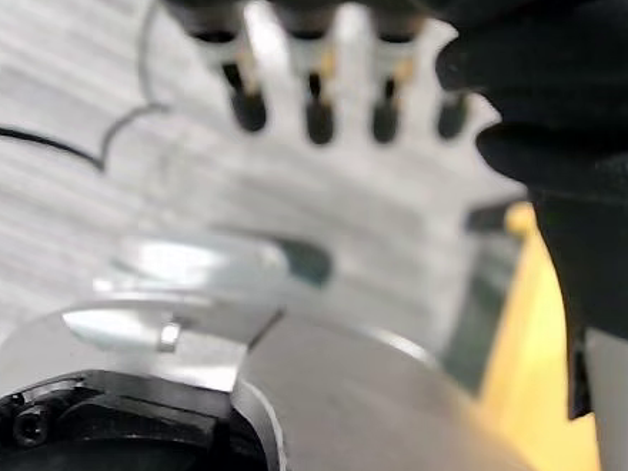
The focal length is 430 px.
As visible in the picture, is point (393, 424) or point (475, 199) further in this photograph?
point (475, 199)

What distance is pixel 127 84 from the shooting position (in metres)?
0.523

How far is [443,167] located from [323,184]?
0.615ft

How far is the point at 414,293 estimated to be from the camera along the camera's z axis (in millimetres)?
600

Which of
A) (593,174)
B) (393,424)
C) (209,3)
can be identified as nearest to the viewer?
(593,174)

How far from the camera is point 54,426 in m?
0.076

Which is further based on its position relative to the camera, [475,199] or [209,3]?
[475,199]

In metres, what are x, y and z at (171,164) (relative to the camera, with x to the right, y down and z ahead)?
(-0.169, -0.086, 0.528)

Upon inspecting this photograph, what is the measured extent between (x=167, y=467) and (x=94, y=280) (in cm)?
48.6

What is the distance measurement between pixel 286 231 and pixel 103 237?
21.0 centimetres

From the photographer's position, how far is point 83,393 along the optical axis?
0.272 feet

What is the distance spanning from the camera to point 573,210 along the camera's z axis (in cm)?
6.3

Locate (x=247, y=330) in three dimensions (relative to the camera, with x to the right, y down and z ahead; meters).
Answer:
(-0.016, 0.023, 0.107)

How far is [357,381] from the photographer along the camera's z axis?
0.093 meters

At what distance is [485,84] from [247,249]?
0.491 m

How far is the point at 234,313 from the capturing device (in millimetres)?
118

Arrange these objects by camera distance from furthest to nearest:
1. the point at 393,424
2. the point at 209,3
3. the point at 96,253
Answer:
the point at 96,253 → the point at 209,3 → the point at 393,424

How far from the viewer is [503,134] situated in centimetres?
6.9

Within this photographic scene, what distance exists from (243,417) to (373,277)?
507 mm

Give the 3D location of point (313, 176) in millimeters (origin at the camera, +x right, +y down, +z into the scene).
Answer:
(2, -80, 569)

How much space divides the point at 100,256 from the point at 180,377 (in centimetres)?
46.1

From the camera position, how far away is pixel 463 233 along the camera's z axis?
0.625 m

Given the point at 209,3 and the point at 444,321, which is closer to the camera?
the point at 209,3
